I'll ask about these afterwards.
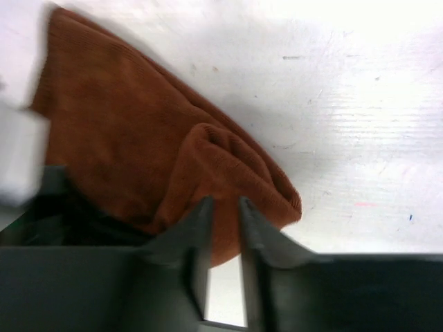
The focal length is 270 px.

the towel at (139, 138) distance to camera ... 7.7 inches
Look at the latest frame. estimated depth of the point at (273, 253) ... 2.9 inches
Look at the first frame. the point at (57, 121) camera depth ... 8.1 inches
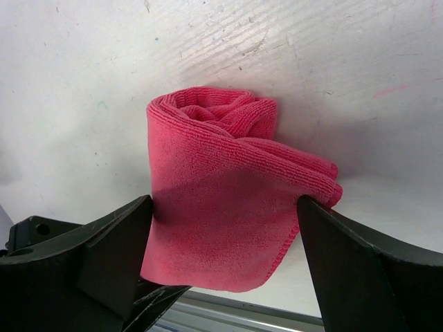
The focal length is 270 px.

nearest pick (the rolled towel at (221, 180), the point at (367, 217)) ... the rolled towel at (221, 180)
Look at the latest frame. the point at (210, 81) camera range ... 7.0 inches
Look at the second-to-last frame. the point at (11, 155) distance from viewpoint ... 3.0 inches
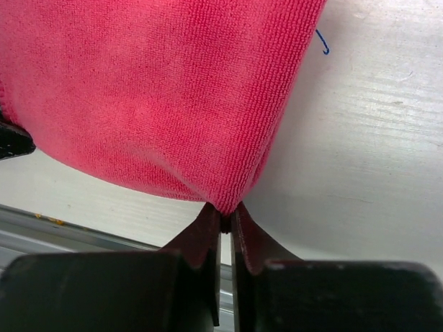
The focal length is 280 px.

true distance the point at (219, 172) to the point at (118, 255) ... 3.5 inches
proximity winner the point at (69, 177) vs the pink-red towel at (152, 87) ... the pink-red towel at (152, 87)
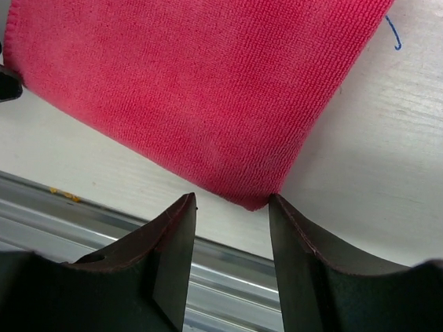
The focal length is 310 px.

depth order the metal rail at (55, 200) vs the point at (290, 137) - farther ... the metal rail at (55, 200)
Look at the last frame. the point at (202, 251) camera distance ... 7.9 inches
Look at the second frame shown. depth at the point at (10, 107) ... 13.7 inches
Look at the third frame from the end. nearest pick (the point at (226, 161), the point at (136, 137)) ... the point at (226, 161)
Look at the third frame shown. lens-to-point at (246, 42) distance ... 4.1 inches
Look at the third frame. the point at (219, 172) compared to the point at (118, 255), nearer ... the point at (118, 255)
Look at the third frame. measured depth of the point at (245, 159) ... 4.6 inches
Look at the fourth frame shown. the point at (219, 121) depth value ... 5.1 inches
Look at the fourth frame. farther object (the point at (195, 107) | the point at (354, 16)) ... the point at (195, 107)
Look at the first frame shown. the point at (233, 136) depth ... 6.7 inches
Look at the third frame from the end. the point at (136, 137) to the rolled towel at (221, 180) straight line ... 5.5 inches
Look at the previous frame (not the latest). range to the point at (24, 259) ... 1.3 inches
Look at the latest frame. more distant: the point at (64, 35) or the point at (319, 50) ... the point at (64, 35)
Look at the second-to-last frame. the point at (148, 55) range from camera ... 4.7 inches
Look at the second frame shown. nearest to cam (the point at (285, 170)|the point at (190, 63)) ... the point at (285, 170)
